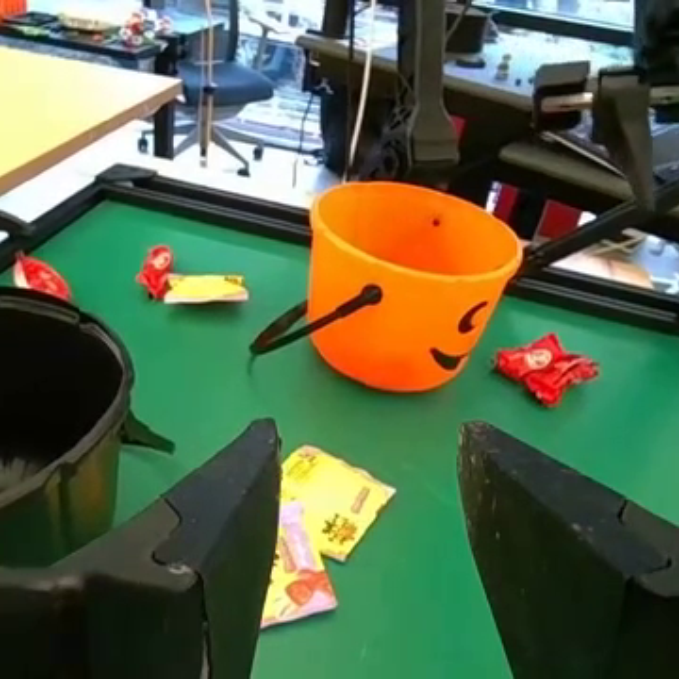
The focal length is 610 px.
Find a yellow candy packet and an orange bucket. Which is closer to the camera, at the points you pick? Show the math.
Yellow candy packet: at (342, 496), depth ~ 43.0 cm
Orange bucket: at (414, 253), depth ~ 59.9 cm
Comparison: 43.0 < 59.9
Closer: yellow candy packet
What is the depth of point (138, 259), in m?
0.661
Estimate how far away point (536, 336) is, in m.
0.646
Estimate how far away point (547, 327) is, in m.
0.664
